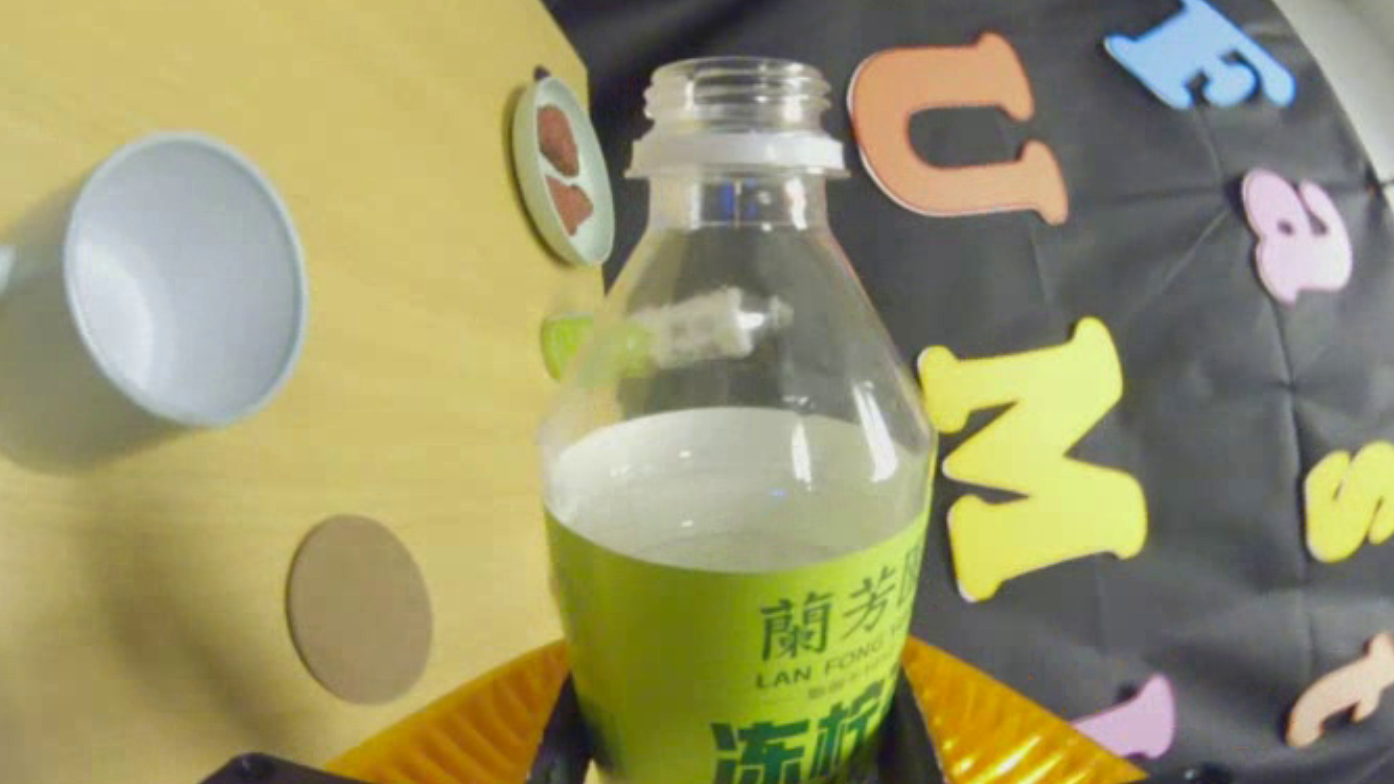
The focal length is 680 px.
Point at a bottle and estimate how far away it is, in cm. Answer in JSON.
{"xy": [740, 442], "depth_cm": 8.8}
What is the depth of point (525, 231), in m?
0.624
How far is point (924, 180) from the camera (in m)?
0.793
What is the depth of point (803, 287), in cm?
9.5
